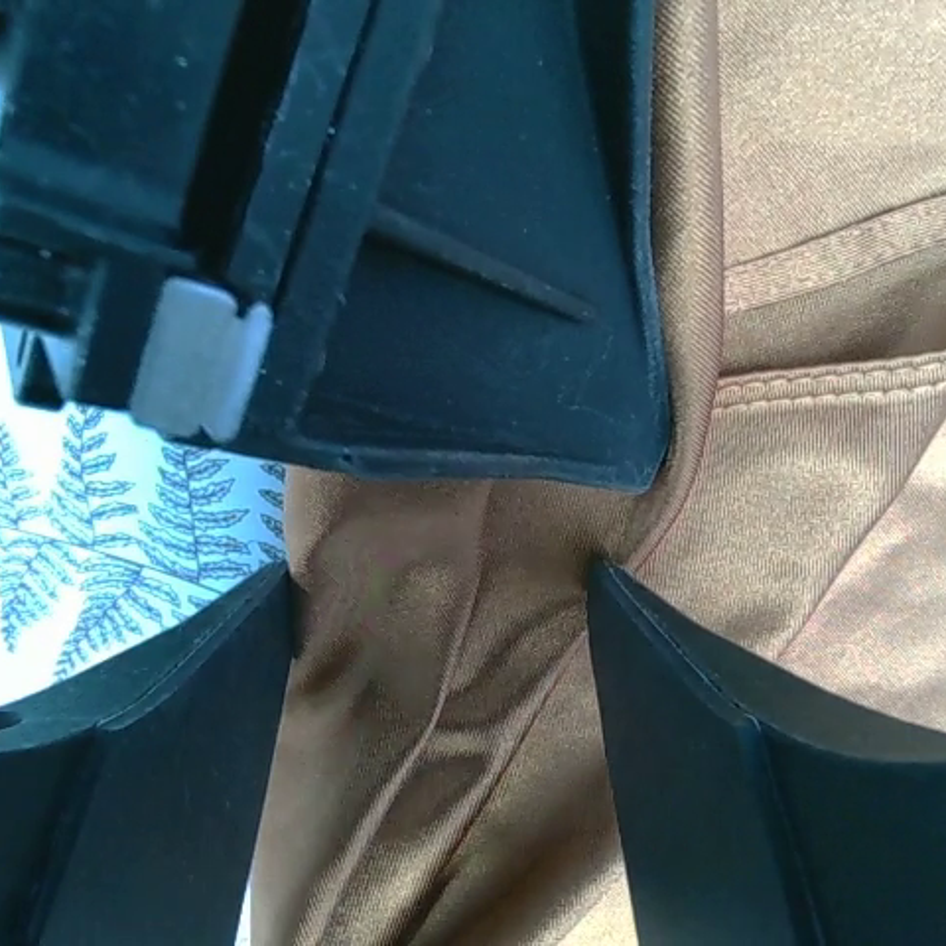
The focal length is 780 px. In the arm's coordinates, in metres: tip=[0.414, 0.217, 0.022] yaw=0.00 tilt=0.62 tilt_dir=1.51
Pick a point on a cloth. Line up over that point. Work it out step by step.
Cloth: at (862, 503)
Spot straight below the gripper: (441, 581)
Error right in the image: about 0.077 m
Error up in the image: about 0.016 m
Image right, in the arm's axes = (cos(yaw), sin(yaw)) = (cos(0.00), sin(0.00)) = (1.000, 0.000)
Image up, in the arm's axes = (-sin(yaw), cos(yaw)) = (0.000, 1.000)
Move = error right * image right + error up * image up = 0.077 * (1.000, 0.000) + 0.016 * (0.000, 1.000) = (0.077, 0.016) m
New position = tip + move = (0.414, 0.217) + (0.077, 0.016) = (0.491, 0.233) m
Length of the move = sqrt(0.077^2 + 0.016^2) = 0.079 m
Already lined up (within 0.02 m)? 0.079 >= 0.02, so no
